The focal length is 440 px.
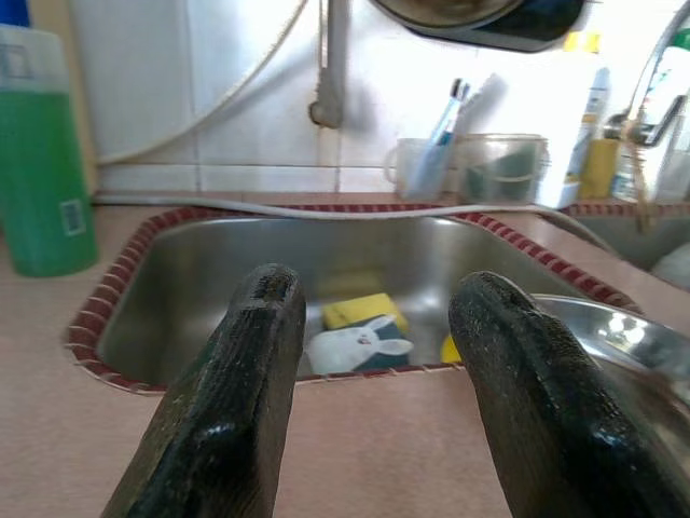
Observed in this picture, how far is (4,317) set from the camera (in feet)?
0.89

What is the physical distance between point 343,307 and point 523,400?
0.49 meters

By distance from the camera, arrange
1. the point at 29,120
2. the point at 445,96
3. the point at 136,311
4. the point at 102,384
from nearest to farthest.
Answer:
the point at 102,384 → the point at 29,120 → the point at 136,311 → the point at 445,96

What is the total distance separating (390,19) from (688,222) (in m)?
0.56

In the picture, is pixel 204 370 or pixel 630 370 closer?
pixel 204 370

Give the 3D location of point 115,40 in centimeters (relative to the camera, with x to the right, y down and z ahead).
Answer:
(-26.2, -24.4, 48.7)

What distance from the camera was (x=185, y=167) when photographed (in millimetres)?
556

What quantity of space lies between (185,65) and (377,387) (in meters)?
0.46

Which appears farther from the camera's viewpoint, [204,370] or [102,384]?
[102,384]

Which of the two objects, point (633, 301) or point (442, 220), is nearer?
point (633, 301)

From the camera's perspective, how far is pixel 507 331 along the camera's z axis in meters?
0.08

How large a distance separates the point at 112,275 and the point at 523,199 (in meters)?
0.49

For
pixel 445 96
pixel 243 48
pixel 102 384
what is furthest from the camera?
pixel 445 96

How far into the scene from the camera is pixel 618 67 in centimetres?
65.6

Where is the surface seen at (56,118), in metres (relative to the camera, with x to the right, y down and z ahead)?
(-0.203, -0.097, 0.300)

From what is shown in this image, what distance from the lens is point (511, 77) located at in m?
0.62

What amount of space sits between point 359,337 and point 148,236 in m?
0.23

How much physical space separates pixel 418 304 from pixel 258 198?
259 mm

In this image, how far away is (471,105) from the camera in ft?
2.04

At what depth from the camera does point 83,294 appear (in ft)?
1.00

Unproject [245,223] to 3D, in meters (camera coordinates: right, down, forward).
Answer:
(-0.121, -0.039, 0.512)

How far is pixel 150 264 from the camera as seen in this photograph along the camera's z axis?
0.41 m

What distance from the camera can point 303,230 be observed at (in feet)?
1.74
